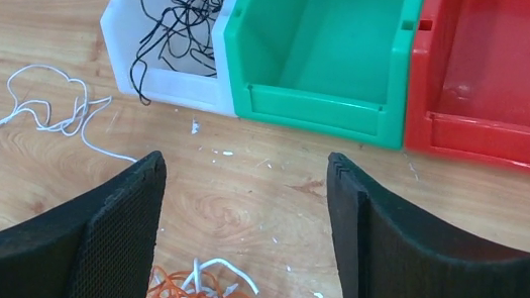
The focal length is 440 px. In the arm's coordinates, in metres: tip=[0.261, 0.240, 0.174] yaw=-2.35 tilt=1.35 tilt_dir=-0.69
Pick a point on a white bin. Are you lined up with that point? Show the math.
White bin: pixel (181, 87)
Spot straight below the gripper: (351, 241)
Gap right in the picture ≈ -0.114 m
Gap up in the picture ≈ 0.117 m
Picture right, in the arm's axes = (cos(yaw), sin(yaw)) = (cos(-2.35), sin(-2.35)) = (-0.703, -0.711)
Picture up, in the arm's axes = (-sin(yaw), cos(yaw)) = (0.711, -0.703)
Move = gap right × picture right + gap up × picture up = -0.114 × (-0.703, -0.711) + 0.117 × (0.711, -0.703) = (0.163, -0.001) m
Goal = tip + move = (0.261, 0.240) + (0.163, -0.001) = (0.424, 0.239) m
Distance to move = √(0.163² + (-0.001)²) = 0.163 m
Lined up (within 0.02 m)? 0.163 ≥ 0.02, so no
